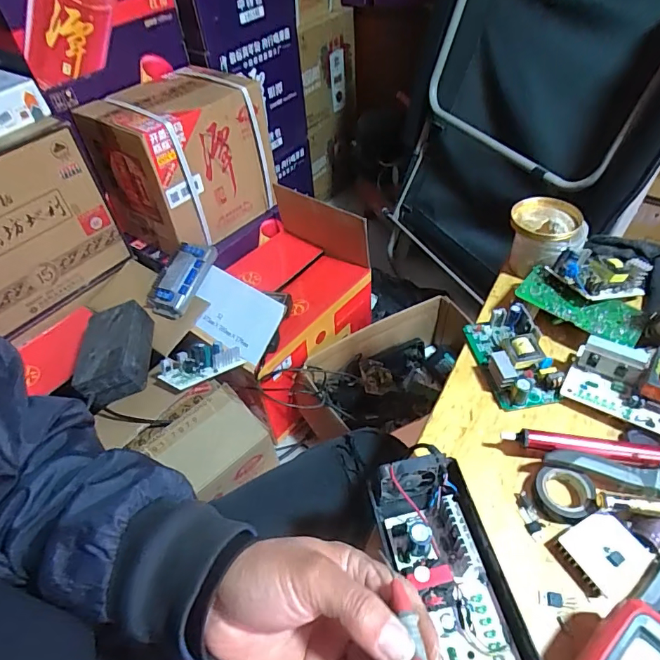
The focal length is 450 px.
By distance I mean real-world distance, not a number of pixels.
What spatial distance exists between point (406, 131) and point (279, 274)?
1.805ft

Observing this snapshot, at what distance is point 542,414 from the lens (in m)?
0.467

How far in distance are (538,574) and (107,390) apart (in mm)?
715

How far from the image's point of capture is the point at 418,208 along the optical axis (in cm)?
118.8

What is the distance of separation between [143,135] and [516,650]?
897 millimetres

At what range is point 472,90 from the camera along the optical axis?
1.154 meters

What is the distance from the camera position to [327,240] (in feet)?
3.502

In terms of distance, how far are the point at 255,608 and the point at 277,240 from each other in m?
1.006

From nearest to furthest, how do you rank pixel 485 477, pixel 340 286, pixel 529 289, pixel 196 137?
pixel 485 477 < pixel 529 289 < pixel 196 137 < pixel 340 286

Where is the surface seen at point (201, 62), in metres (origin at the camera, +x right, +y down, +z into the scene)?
(-0.282, -0.587, 1.028)

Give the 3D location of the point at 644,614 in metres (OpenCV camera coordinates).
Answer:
(0.210, 0.190, 0.292)

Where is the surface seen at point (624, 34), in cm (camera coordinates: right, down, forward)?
(56.6, -56.6, 87.9)

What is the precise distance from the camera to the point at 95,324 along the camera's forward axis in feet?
2.874

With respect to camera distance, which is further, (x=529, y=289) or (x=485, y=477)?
(x=529, y=289)

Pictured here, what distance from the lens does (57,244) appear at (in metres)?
0.922

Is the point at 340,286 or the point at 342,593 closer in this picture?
the point at 342,593

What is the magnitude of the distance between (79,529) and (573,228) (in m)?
0.597

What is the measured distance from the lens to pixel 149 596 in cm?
27.3

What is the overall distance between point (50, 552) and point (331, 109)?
1.505 metres

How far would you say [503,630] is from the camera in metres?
0.324

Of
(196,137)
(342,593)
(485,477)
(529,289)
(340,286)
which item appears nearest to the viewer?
(342,593)

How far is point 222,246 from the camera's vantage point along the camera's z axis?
41.30 inches

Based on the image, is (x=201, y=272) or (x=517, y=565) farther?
(x=201, y=272)
